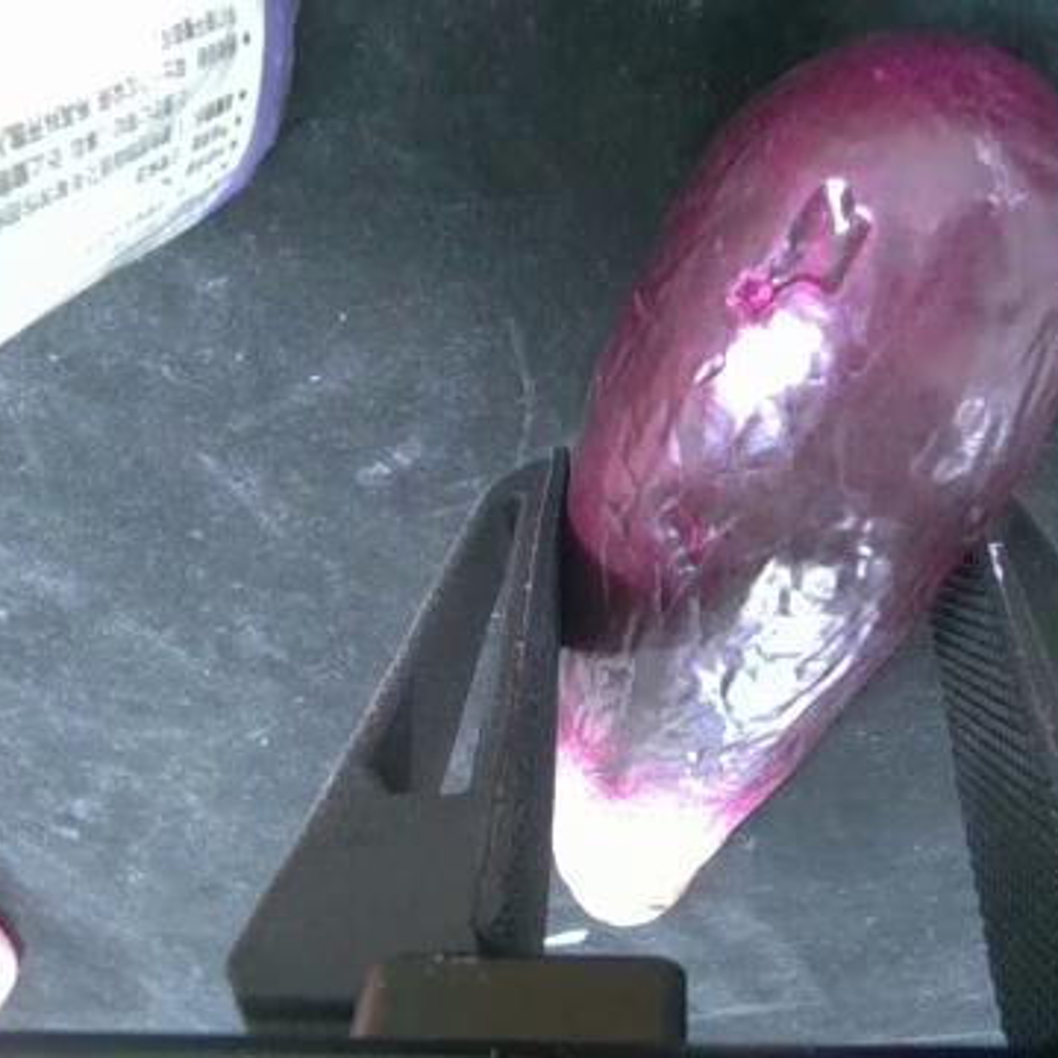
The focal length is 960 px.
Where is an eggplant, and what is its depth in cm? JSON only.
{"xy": [844, 348], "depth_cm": 8.3}
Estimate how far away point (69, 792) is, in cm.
21.3
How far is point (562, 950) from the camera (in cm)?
22.6
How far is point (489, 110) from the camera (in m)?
0.11
